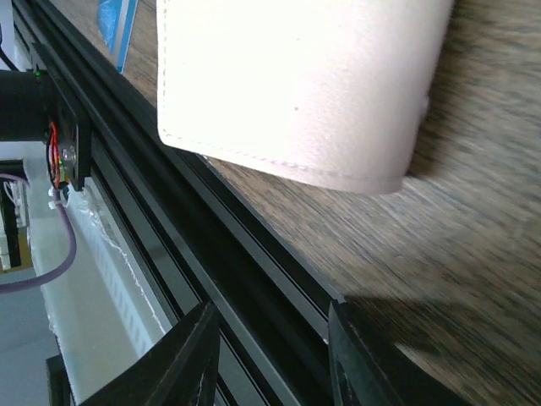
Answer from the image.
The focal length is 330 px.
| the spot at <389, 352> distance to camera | 2.5 inches |
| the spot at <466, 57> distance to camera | 2.5 inches |
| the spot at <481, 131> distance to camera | 2.4 inches |
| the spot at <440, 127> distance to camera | 2.7 inches |
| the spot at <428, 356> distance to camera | 3.0 inches |
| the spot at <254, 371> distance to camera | 5.1 inches |
